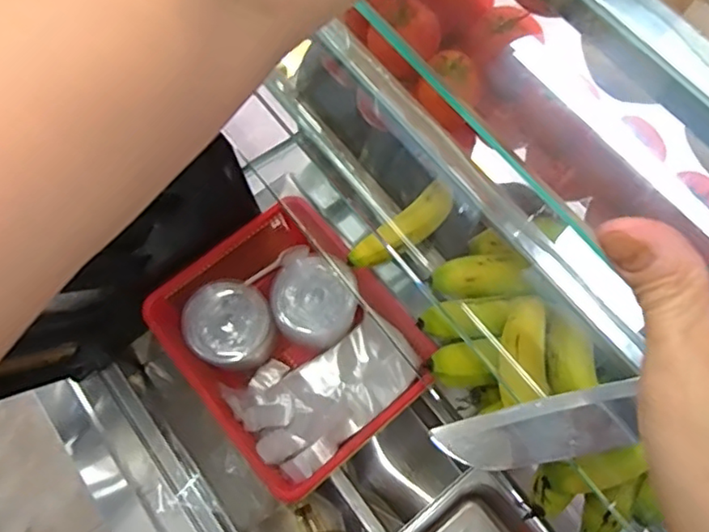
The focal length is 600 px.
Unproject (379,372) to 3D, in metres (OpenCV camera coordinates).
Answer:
(0.037, 0.155, 0.879)

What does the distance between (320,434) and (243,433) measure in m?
0.101

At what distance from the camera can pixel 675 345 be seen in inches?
6.00

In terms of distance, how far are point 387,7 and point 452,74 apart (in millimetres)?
93

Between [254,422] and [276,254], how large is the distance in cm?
26.8

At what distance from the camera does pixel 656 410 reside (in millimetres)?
151

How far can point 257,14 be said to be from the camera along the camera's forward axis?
18.8 cm

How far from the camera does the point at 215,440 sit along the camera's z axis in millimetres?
909

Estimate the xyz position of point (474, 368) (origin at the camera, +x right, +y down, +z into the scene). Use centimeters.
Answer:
(9.8, 8.3, 48.1)

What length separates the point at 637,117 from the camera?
520mm

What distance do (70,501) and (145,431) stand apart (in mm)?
1019

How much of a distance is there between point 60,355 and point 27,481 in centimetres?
113.4

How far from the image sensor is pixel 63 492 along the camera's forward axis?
5.669ft

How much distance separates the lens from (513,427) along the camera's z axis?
36.2cm

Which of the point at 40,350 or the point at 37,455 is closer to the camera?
the point at 40,350

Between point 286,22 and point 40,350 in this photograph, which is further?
point 40,350

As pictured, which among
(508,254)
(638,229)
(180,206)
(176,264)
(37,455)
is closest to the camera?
(638,229)

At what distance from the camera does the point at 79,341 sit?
0.835 metres

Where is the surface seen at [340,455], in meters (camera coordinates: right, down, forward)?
(-0.017, 0.240, 0.763)

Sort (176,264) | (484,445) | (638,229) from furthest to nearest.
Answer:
(176,264), (484,445), (638,229)

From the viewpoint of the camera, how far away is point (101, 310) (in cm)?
81.5

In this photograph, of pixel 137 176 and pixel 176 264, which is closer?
pixel 137 176

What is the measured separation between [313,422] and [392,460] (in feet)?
0.941
